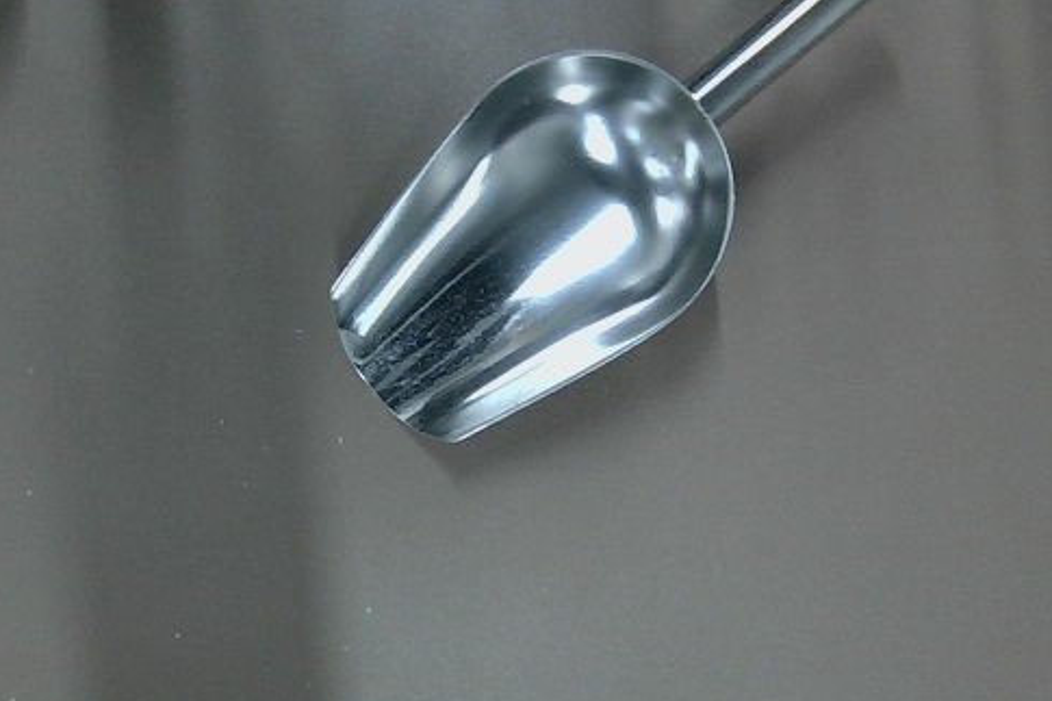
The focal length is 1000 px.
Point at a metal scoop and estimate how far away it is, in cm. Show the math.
Position in the image: (560, 228)
Opposite edges: (559, 54), (729, 225)
Apparent span = √((729 - 559)² + (225 - 54)²) = 241 px
True span ≈ 7.8 cm
Depth = focal length × true span / apparent span = 1000 × 7.8 / 241 = 32.4 cm
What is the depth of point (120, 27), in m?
0.364
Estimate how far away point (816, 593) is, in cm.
36.6
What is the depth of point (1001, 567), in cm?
36.7
